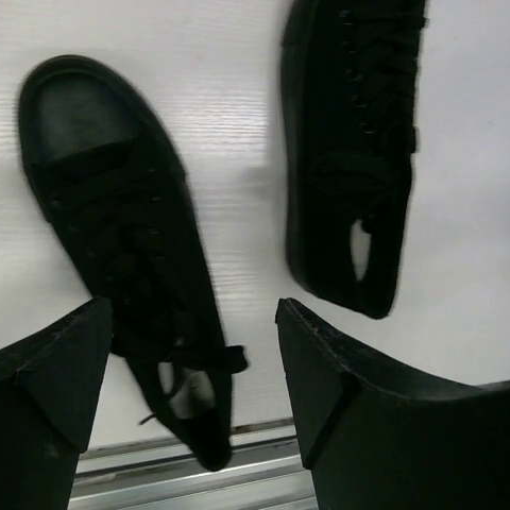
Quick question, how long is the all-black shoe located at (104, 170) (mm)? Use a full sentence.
The estimate for the length of the all-black shoe located at (104, 170) is 238 mm.
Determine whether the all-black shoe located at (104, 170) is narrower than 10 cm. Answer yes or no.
Yes
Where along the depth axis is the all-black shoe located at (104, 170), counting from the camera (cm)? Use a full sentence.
The camera is separated from the all-black shoe located at (104, 170) by 22.1 cm.
